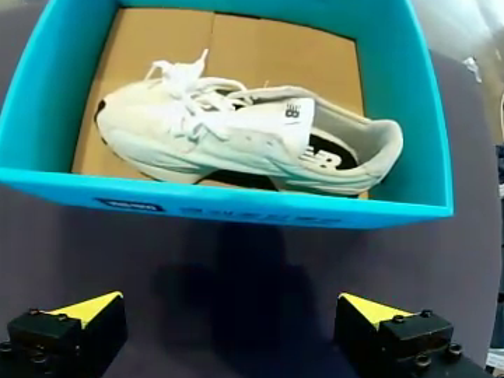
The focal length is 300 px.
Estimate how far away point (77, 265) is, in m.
0.291
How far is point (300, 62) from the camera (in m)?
0.356
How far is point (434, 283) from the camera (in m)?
0.325
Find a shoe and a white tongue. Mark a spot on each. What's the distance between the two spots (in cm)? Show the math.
Shoe: at (179, 126), depth ≈ 23.6 cm
White tongue: at (286, 119), depth ≈ 21.7 cm
Difference in the image plane ≈ 8.4 cm
Depth difference = 23.6 − 21.7 = 1.9 cm
Straight-line distance = √(difference in the image plane² + depth difference²) = √(8.4² + 1.9²) = 8.6 cm
